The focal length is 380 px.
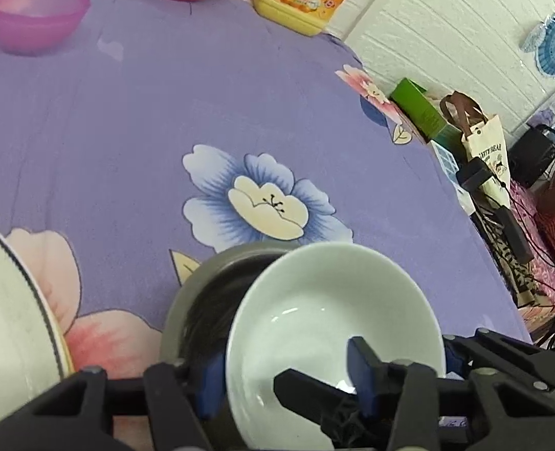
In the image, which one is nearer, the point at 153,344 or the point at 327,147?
the point at 153,344

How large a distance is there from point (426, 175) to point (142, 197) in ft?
1.257

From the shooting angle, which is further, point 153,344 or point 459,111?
point 459,111

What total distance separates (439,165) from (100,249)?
467mm

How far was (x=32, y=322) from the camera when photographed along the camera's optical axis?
4.75 inches

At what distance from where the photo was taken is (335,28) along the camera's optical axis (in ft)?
2.526

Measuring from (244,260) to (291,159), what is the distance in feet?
0.620

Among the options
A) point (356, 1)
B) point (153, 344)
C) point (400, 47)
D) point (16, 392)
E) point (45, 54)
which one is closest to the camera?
point (16, 392)

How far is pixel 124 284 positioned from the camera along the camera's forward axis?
0.188m

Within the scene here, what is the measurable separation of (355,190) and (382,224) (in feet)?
0.137

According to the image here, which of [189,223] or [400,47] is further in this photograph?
[400,47]

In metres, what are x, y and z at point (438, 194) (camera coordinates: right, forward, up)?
(0.209, 0.468, 0.044)

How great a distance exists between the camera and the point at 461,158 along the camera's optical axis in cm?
87.0

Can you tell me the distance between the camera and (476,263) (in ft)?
1.326

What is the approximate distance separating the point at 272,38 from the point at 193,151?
0.359 metres

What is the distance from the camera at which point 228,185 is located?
0.911 feet

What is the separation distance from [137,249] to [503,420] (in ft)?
0.636

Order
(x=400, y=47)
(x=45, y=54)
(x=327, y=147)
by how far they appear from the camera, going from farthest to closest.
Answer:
(x=400, y=47) → (x=327, y=147) → (x=45, y=54)

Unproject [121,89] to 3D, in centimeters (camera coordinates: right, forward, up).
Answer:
(-13.2, 28.9, 11.5)

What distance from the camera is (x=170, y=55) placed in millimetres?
362

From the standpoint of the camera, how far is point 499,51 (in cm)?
88.9

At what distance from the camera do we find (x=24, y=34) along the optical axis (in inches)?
9.20

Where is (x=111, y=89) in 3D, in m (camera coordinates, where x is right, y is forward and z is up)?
(-0.138, 0.283, 0.114)
